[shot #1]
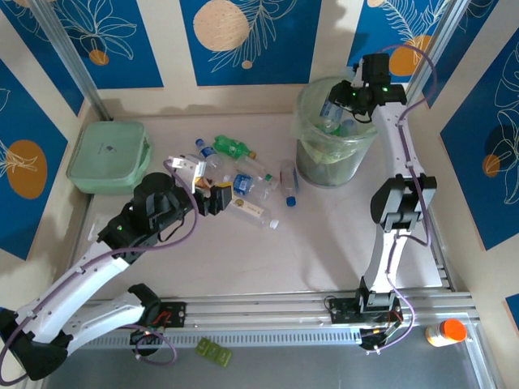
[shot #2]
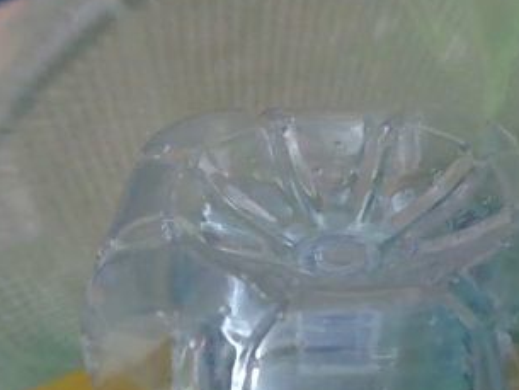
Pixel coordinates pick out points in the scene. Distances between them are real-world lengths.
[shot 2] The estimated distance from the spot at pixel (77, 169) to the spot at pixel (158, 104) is 2.2 centimeters.
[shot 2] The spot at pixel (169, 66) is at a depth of 14.1 centimeters.
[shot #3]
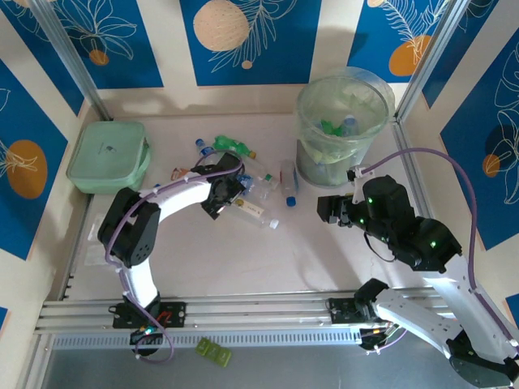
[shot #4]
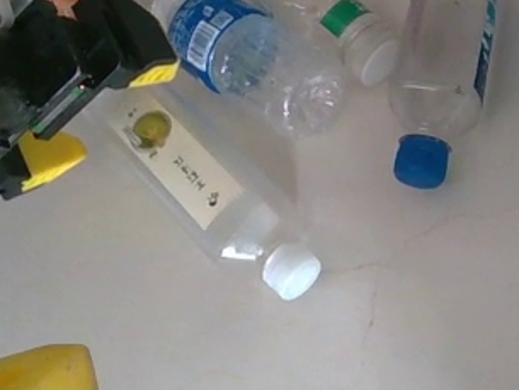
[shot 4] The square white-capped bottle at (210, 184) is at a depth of 40.1 centimeters.
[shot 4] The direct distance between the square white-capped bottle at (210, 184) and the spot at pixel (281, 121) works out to 7.6 centimeters.
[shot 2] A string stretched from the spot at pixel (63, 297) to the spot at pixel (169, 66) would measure 6.2 centimeters.
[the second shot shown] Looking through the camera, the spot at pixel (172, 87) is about 14.5 centimeters away.
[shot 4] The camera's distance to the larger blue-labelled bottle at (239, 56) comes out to 44.2 centimeters.
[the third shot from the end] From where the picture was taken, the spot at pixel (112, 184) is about 15.5 centimeters away.
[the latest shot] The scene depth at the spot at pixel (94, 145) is 52.2 centimeters.
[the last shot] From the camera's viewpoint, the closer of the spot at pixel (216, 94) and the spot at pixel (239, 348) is the spot at pixel (239, 348).
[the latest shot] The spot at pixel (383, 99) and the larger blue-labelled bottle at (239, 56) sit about 10.0 centimeters from each other.
